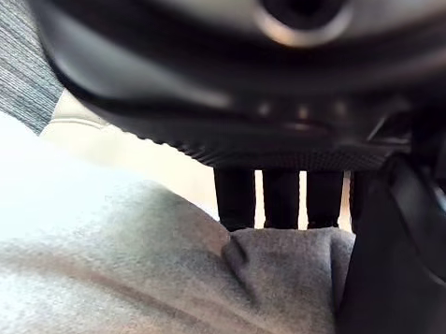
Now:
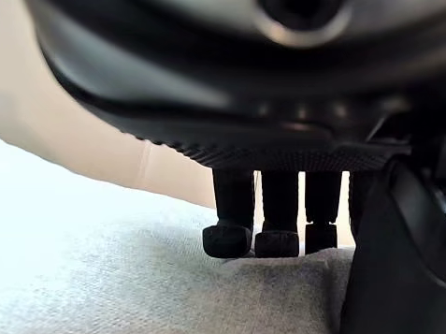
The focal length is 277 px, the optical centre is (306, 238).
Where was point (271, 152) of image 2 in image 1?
on the gripper
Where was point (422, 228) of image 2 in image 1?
on the gripper
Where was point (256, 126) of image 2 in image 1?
on the gripper
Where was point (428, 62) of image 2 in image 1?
on the gripper
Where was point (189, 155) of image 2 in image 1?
on the gripper
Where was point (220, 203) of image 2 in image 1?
on the gripper
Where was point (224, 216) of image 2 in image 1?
on the gripper
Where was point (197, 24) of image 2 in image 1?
on the gripper
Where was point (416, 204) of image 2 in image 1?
on the gripper
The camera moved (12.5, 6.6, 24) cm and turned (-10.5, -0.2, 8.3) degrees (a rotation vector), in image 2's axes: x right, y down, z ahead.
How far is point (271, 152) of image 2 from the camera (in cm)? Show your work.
In image 1: it moves with the camera, so can't triangulate
Depth by eye ≈ 6.5 cm
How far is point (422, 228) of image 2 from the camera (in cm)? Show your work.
In image 1: it moves with the camera, so can't triangulate
Depth by eye ≈ 4.8 cm
